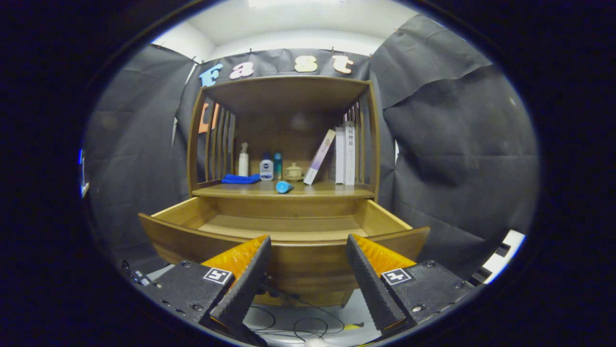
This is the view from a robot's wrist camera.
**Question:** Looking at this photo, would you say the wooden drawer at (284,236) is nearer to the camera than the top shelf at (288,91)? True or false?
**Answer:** true

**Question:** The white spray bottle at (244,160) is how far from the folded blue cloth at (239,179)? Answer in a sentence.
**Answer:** The distance from the folded blue cloth at (239,179) to the white spray bottle at (244,160) is 13.7 centimetres.

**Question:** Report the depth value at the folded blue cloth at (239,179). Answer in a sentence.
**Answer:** The depth of the folded blue cloth at (239,179) is 56.8 centimetres.

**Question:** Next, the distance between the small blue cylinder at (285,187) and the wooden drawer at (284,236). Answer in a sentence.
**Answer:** The estimated distance from the wooden drawer at (284,236) to the small blue cylinder at (285,187) is 14.8 centimetres.

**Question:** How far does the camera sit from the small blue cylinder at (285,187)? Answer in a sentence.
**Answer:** The estimated depth of the small blue cylinder at (285,187) from the camera is 40.6 centimetres.

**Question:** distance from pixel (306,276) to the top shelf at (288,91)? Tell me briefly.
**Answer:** Straight-line distance, pixel (306,276) to the top shelf at (288,91): 56.8 centimetres.

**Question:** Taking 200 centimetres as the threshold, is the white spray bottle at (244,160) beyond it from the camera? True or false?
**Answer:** false

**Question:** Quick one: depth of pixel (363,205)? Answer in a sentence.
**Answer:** From the look of it, pixel (363,205) is 40.7 centimetres from the camera.

